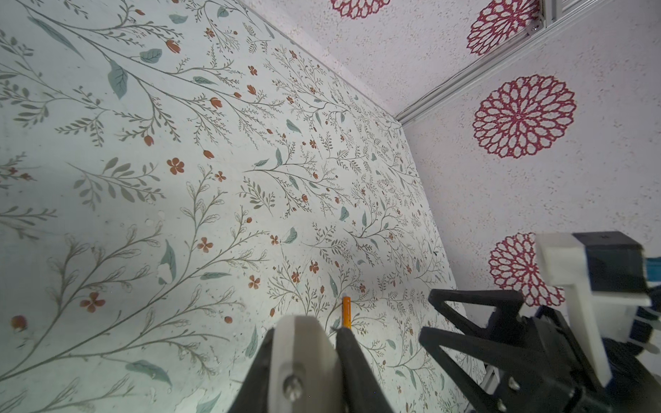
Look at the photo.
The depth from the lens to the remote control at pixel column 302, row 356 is 2.7 in.
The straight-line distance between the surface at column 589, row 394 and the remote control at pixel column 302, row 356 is 8.2 in.
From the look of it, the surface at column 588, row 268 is 7.0 in from the camera.
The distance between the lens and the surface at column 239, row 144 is 11.6 in.
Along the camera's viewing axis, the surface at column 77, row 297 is 5.8 in out.
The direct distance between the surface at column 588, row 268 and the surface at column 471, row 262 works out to 24.2 in.
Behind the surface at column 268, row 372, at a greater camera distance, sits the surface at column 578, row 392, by 4.2 in.
